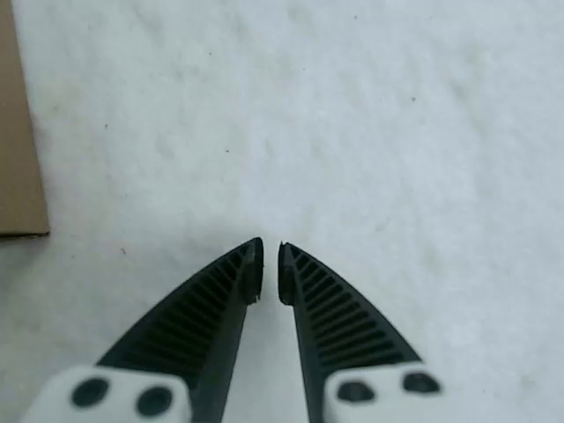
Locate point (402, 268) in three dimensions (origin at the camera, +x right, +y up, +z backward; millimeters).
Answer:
(53, -26, -182)

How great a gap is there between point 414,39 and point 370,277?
0.12 m

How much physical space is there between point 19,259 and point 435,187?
0.619ft

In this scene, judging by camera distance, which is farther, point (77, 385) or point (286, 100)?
point (286, 100)

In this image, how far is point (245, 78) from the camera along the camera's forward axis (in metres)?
0.19

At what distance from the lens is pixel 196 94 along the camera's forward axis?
183 millimetres

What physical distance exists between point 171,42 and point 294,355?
0.499 ft

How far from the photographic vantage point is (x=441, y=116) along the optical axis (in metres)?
0.19

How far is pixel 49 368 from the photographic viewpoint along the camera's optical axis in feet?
0.55

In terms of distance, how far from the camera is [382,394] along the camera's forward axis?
7.6cm

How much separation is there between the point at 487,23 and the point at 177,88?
0.16 metres

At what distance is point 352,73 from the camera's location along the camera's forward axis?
0.628ft

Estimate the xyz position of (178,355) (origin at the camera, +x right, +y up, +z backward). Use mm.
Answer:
(-24, -32, -89)

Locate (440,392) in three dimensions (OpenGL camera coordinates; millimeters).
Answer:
(29, -35, -77)

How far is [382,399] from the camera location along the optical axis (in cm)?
7.5

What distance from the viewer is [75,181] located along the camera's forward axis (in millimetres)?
176

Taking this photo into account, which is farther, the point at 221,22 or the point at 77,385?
the point at 221,22

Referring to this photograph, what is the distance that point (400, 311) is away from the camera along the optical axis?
0.589 feet

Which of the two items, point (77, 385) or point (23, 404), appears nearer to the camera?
point (77, 385)

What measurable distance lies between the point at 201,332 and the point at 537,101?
193mm
